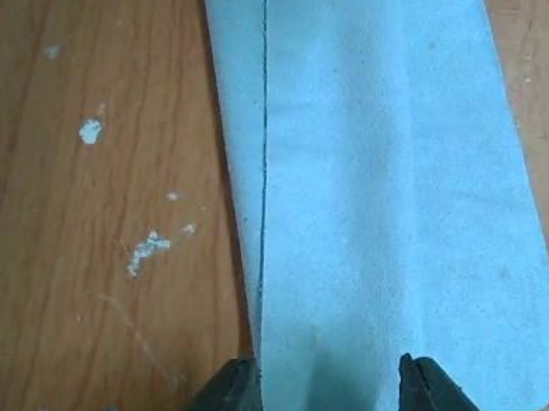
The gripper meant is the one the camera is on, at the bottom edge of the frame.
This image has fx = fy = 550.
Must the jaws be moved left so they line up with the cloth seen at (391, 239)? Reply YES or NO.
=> NO
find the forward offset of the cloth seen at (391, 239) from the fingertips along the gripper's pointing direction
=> 2.9 cm
